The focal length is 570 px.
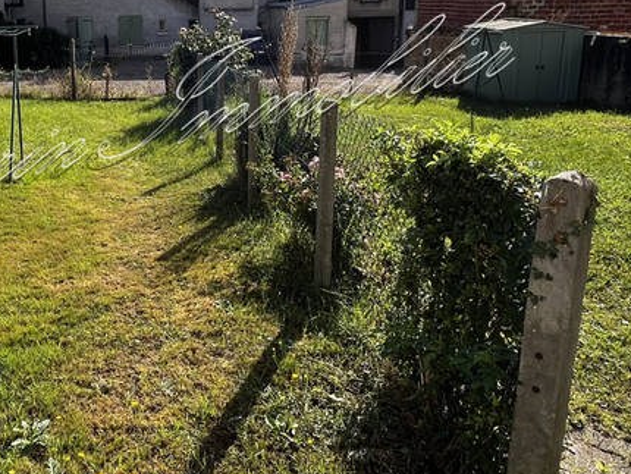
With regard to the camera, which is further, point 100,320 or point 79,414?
point 100,320

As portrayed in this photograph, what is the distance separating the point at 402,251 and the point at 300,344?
113cm

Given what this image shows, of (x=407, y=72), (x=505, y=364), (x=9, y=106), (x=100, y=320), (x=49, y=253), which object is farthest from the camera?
(x=9, y=106)

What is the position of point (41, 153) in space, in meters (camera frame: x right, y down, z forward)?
(-3.97, -1.18, 7.51)

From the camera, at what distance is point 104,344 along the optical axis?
3.85m

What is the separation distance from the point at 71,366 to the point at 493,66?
11820 millimetres

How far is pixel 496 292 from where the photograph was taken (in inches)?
115

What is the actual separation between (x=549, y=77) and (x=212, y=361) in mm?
12270

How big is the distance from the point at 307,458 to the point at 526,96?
1236cm

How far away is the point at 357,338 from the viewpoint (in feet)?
14.1

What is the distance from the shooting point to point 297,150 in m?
6.25

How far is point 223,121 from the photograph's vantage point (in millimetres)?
7898

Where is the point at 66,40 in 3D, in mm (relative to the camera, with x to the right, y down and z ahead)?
(-10580, -8338, 21624)

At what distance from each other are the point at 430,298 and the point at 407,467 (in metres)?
0.82

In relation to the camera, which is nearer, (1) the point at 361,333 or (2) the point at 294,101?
(1) the point at 361,333

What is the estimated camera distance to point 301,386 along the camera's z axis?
3734 mm

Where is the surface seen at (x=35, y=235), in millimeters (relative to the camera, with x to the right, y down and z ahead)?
(-2823, 9, 5329)

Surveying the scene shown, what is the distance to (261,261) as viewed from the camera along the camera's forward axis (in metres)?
5.21

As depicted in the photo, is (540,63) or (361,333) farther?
(540,63)

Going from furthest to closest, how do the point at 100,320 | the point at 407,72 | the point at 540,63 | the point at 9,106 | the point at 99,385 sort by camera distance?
the point at 540,63
the point at 9,106
the point at 407,72
the point at 100,320
the point at 99,385

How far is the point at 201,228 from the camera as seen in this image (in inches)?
232

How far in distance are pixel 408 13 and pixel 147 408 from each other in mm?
31235

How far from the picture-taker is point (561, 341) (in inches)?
101
